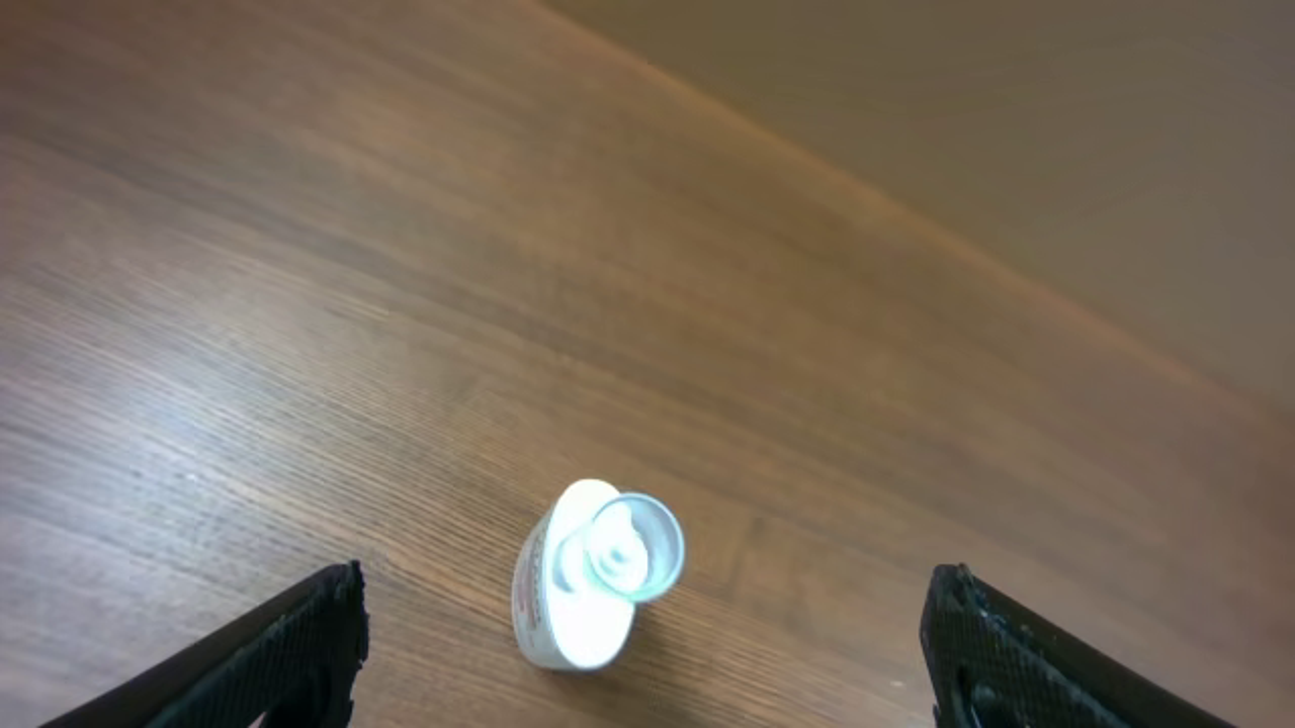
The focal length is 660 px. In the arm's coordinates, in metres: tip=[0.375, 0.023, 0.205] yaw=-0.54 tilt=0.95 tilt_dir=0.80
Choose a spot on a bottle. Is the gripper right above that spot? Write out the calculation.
Bottle: at (599, 563)
Where the gripper would land: (485, 655)
Error right in the picture ≈ 0.016 m
Error up in the picture ≈ 0.019 m
Picture right, in the arm's axes = (cos(yaw), sin(yaw)) = (cos(-0.54), sin(-0.54)) = (0.858, -0.514)
Picture up, in the arm's axes = (-sin(yaw), cos(yaw)) = (0.514, 0.858)
Move = error right · picture right + error up · picture up = 0.016 · (0.858, -0.514) + 0.019 · (0.514, 0.858) = (0.023, 0.008) m
New position = tip + move = (0.375, 0.023) + (0.023, 0.008) = (0.398, 0.031) m
Distance to move = √(0.023² + 0.008²) = 0.024 m
Lined up (within 0.02 m)? 0.024 ≥ 0.02, so no
